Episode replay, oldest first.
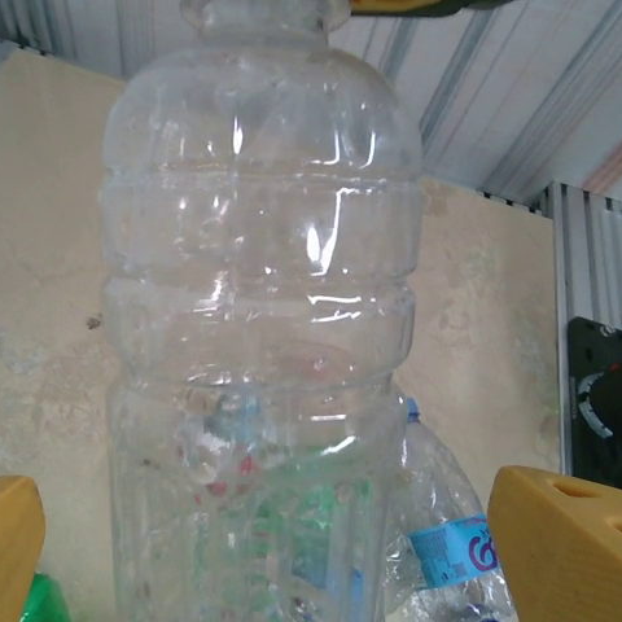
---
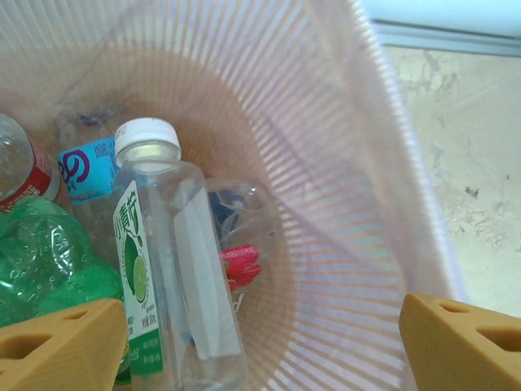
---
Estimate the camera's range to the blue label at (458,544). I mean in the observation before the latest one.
34.7 centimetres.
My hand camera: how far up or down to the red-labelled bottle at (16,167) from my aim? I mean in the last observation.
Up by 0.4 centimetres.
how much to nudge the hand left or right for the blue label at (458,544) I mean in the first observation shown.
Right by 13.7 centimetres.
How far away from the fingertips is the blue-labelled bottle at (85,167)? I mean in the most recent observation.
17.6 centimetres.
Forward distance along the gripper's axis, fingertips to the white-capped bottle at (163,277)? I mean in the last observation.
5.1 centimetres.
